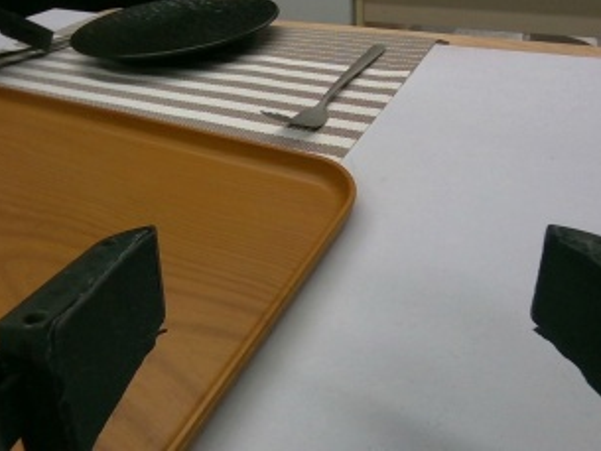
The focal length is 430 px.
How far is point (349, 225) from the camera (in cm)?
20.8
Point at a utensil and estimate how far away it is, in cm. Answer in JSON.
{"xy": [312, 117], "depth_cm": 29.5}
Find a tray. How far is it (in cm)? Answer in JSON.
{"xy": [30, 172], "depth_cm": 25.8}
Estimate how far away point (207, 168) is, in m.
0.250
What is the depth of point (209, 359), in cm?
15.2
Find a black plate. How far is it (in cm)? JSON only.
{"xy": [168, 28], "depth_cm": 46.4}
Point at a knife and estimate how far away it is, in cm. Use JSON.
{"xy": [2, 20], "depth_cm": 38.9}
